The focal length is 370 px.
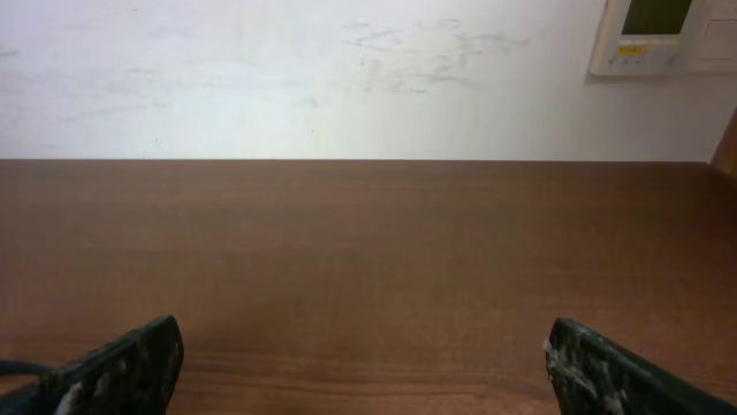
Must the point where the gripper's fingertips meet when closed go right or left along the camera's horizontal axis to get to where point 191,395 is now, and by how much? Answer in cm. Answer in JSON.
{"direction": "left", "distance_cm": 12.3}

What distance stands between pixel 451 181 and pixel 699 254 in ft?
0.96

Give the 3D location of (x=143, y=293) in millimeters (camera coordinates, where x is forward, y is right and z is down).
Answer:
(354, -212, 83)

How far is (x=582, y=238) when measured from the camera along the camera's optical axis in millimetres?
426

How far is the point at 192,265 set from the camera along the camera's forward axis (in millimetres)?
389

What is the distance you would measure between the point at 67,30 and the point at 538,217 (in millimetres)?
699

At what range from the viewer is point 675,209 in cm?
48.2

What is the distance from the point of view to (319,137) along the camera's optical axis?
606mm

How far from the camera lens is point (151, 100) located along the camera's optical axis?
579 mm

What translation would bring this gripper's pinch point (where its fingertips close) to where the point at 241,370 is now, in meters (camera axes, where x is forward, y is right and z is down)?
(0.186, -0.094, 0.089)

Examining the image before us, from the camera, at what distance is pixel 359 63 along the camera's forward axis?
54.8 centimetres

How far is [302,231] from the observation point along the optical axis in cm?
44.4

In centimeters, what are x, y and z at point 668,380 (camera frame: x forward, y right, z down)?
(6.3, 5.1, 3.0)

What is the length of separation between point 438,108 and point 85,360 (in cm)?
56.5

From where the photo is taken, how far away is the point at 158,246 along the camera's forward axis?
418 mm

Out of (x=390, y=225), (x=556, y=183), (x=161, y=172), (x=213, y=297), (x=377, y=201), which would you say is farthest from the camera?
(x=161, y=172)

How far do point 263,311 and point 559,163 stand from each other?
0.52 meters

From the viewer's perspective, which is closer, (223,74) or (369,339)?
(369,339)

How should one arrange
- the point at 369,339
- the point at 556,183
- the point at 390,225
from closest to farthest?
the point at 369,339 < the point at 390,225 < the point at 556,183

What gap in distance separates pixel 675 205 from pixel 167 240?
643 mm

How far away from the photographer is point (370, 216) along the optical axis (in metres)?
0.47

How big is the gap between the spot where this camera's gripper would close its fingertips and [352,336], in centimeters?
22.6

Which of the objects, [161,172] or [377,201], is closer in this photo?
[377,201]

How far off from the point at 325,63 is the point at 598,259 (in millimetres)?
434

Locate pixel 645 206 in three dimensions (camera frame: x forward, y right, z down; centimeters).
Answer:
(48.8, 36.8, 0.1)

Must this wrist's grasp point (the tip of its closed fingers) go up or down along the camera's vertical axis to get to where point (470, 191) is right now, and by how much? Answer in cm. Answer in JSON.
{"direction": "up", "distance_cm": 5.5}

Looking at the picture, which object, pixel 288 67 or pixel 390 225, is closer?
pixel 390 225
